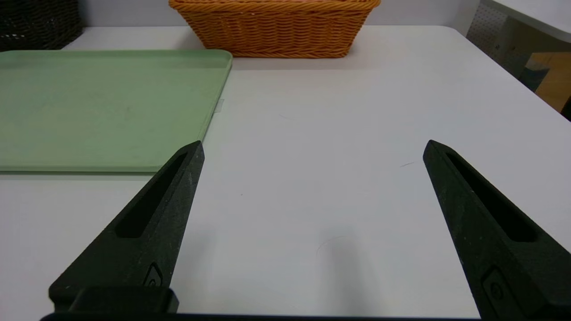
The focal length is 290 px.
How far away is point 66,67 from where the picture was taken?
435 millimetres

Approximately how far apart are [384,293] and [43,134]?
36.5 cm

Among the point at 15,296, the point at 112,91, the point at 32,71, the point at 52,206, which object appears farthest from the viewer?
the point at 32,71

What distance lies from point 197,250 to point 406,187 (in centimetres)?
17.7

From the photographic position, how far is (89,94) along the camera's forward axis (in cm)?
36.9

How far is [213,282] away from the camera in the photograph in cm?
18.9

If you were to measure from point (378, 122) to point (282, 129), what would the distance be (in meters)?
0.108

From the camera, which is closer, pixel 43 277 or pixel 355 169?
pixel 43 277

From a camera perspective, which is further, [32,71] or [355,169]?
[32,71]

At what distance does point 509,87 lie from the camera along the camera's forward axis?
379 millimetres

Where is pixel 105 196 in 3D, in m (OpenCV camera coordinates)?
(-0.155, 0.029, 0.246)

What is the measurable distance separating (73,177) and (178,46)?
1.038 feet

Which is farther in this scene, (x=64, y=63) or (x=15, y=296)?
(x=64, y=63)

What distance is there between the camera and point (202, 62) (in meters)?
0.440

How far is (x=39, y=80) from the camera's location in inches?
15.78

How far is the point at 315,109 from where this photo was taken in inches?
13.51

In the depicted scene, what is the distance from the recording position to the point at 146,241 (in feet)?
0.235

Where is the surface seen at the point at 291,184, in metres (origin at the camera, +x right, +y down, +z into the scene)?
(0.003, 0.020, 0.253)

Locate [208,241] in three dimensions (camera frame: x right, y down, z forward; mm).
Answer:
(-58, 58, 212)

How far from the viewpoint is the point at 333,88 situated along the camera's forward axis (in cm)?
38.0

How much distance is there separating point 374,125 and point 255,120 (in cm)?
13.2

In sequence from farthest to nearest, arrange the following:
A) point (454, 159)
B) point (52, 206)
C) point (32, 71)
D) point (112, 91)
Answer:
1. point (32, 71)
2. point (112, 91)
3. point (52, 206)
4. point (454, 159)

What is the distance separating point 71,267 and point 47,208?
229mm
